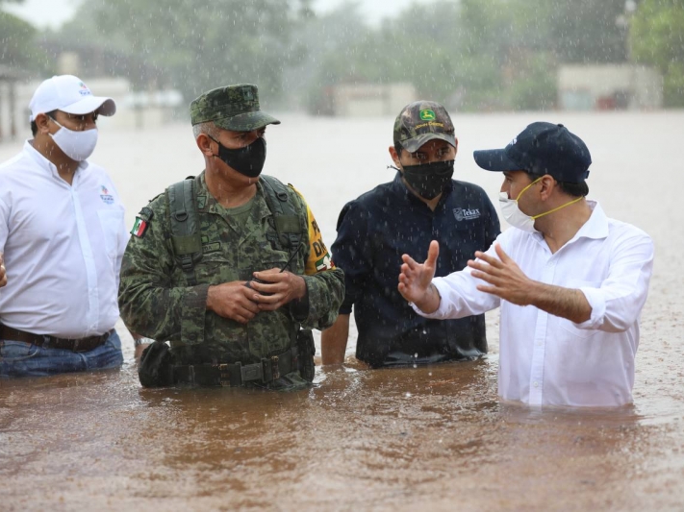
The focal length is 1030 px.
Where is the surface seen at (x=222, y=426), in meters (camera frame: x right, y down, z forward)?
(-0.52, 0.74, 4.43)

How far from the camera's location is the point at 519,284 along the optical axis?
3942mm

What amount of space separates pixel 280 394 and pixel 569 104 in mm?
53209

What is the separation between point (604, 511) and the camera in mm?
3228

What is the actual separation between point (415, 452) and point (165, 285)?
1.57 meters

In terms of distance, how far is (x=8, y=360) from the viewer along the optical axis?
18.8 ft

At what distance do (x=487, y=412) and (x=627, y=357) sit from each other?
0.66 metres

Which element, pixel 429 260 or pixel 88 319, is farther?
pixel 88 319

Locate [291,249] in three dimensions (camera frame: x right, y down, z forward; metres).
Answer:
(-0.24, -0.03, 4.90)

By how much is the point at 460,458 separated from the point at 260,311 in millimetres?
1357

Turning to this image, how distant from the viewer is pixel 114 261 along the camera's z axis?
5945 millimetres

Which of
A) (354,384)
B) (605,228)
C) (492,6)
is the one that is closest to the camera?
(605,228)

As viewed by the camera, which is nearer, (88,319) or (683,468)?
(683,468)

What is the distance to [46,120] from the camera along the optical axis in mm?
5841

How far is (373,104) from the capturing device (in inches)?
2435

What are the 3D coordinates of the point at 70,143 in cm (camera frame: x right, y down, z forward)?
(-154, -64, 581)

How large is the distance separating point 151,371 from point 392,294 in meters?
1.40

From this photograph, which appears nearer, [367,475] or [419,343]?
[367,475]

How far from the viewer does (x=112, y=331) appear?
20.1ft

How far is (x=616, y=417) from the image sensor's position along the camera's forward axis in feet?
14.0

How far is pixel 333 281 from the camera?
4.94 m

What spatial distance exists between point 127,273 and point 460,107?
5503 centimetres

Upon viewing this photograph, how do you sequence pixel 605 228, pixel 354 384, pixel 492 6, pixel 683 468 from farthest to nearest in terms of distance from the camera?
pixel 492 6 > pixel 354 384 > pixel 605 228 > pixel 683 468
